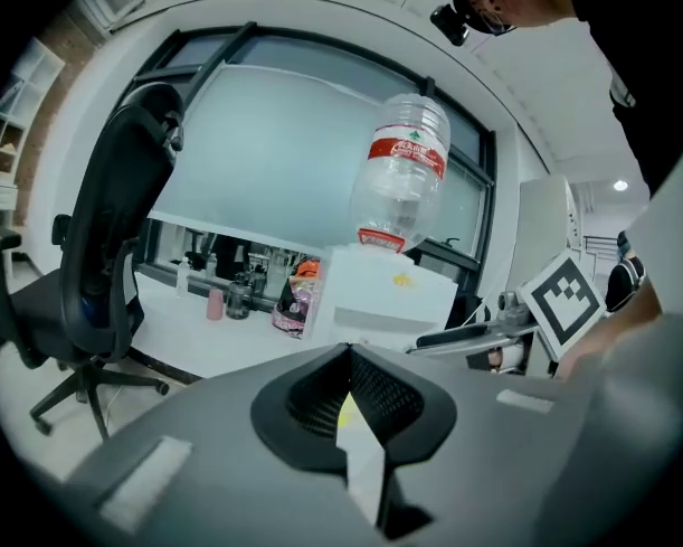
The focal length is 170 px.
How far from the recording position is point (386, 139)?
320mm

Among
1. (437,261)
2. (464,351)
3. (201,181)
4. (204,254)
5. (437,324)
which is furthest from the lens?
(437,261)

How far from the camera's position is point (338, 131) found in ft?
2.80

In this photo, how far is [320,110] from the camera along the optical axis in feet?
2.63

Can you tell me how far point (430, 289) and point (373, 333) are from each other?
14.9 centimetres

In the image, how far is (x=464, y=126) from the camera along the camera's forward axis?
1.07 m

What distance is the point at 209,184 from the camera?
2.470 feet

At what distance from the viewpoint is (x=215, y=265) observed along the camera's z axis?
91.9 cm

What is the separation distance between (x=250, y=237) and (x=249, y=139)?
1.950ft

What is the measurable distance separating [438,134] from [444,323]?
45.5 centimetres

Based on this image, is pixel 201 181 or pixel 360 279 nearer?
pixel 360 279

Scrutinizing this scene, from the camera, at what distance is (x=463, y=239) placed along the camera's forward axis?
121.3cm

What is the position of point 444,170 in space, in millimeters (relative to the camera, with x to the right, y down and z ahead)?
(254, -253, 337)

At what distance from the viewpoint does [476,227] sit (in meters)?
1.23

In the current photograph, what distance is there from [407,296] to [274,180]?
0.93 meters

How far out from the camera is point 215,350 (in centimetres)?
49.7

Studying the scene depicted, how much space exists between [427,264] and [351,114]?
3.892 ft

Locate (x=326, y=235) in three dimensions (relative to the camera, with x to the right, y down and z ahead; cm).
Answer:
(-8.5, -22.1, 96.2)

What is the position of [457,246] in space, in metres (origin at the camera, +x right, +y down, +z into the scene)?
(0.950, -0.213, 1.207)

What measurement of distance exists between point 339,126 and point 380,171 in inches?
34.40

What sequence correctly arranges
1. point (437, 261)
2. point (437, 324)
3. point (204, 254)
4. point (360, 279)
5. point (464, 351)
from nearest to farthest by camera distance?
1. point (464, 351)
2. point (360, 279)
3. point (437, 324)
4. point (204, 254)
5. point (437, 261)

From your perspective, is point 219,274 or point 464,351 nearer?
point 464,351

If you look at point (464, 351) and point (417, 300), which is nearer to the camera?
point (464, 351)
